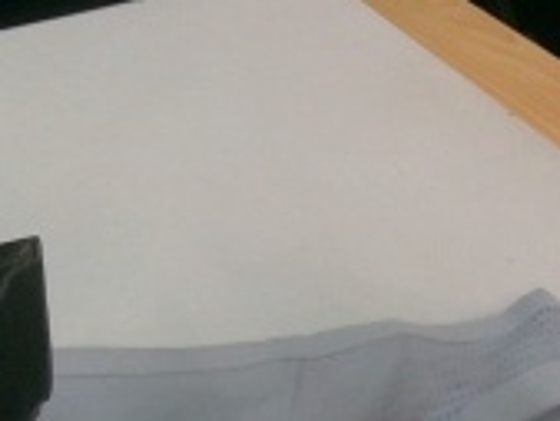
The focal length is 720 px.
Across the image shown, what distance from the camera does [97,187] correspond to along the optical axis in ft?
1.05

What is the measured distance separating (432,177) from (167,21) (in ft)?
0.64

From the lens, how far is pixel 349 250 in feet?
0.99

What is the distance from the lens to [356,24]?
446 mm

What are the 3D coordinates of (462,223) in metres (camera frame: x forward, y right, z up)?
(0.317, 0.080, -0.006)

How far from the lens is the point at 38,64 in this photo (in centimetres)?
39.4

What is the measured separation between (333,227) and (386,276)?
0.04 m

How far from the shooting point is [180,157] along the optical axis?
1.118 ft

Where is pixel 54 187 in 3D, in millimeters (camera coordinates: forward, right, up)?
(320, -100, 10)

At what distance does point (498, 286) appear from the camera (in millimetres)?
289

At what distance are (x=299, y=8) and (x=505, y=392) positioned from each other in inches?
12.25

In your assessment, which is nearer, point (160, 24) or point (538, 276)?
point (538, 276)

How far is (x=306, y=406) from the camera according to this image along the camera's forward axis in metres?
0.20

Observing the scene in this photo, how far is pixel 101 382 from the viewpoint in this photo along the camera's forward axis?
0.19 m

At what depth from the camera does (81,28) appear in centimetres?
42.7

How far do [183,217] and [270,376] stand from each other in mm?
124

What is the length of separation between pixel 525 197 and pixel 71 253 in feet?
0.67

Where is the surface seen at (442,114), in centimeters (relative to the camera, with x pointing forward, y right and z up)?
(37.9, 8.4, 5.0)

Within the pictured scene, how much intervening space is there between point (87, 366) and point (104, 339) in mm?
63
